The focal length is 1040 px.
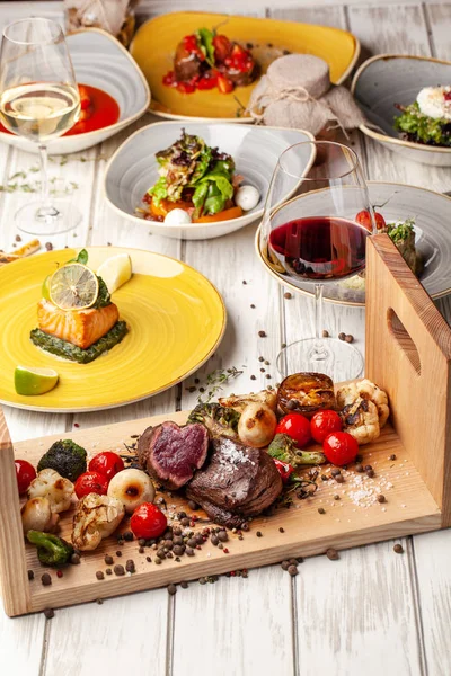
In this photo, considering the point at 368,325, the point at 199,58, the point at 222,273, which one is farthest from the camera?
the point at 199,58

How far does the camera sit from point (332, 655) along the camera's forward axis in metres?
1.84

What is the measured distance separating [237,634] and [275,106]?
1.93 meters

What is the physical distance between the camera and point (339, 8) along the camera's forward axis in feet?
14.1

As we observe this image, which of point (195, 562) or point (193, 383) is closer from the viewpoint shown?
point (195, 562)

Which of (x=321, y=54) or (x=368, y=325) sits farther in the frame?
(x=321, y=54)

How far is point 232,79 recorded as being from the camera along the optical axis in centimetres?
373

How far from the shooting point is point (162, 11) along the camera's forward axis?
438cm

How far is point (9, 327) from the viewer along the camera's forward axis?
8.82ft

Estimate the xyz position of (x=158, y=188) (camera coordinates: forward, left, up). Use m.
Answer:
(3.09, 0.20, 0.44)

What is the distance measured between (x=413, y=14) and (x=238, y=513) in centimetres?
288

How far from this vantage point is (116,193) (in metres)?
3.13

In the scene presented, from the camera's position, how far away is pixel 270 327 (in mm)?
2762

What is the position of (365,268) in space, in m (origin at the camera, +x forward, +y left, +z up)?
(2.24, -0.30, 0.15)

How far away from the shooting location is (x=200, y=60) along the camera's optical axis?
3.72m

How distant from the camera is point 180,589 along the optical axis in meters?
1.97

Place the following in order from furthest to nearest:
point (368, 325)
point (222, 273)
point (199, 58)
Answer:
1. point (199, 58)
2. point (222, 273)
3. point (368, 325)

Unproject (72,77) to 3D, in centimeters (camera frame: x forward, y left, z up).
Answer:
(298, 44, 75)

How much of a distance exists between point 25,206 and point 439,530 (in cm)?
178

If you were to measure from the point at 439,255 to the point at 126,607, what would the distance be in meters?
1.35

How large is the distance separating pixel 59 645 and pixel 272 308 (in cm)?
123

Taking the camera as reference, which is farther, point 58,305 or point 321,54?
point 321,54

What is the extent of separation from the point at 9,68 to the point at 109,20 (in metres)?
0.99
